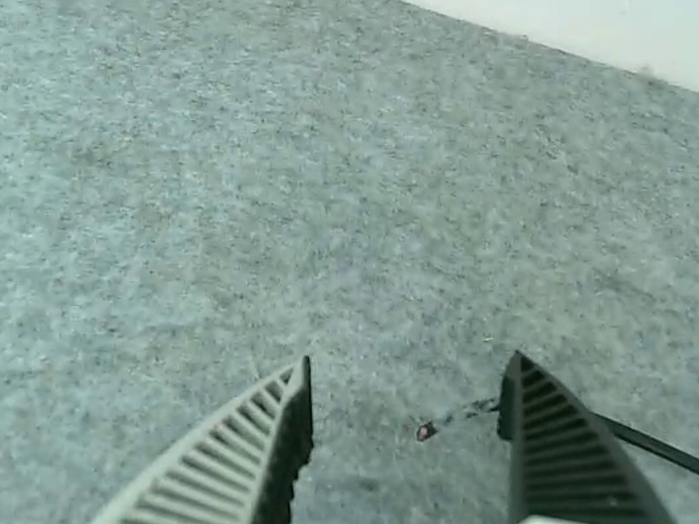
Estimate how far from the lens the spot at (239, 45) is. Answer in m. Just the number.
0.317
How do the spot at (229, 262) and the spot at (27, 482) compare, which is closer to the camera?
spot at (27, 482)
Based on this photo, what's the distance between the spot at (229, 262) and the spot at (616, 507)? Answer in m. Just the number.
0.178
